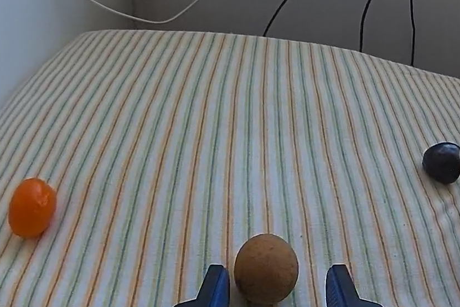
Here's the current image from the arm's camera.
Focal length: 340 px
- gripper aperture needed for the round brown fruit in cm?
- 2.4 cm
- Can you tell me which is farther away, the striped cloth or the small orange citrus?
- the striped cloth
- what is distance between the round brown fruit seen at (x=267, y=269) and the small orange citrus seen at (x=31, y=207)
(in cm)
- 10.7 cm
